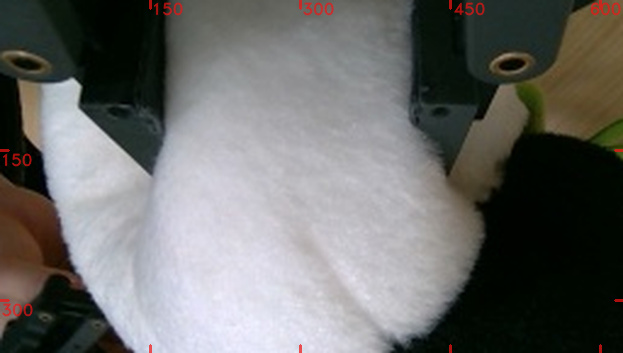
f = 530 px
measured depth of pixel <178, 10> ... 83 millimetres.
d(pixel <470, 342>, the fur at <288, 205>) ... 36 millimetres.
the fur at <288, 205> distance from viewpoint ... 77 millimetres.
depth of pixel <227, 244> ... 80 millimetres.
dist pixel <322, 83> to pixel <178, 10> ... 26 millimetres.
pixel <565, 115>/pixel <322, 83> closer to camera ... Pixel <322, 83>.
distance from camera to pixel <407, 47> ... 76 millimetres.
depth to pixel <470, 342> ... 82 millimetres.
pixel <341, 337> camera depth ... 80 millimetres.
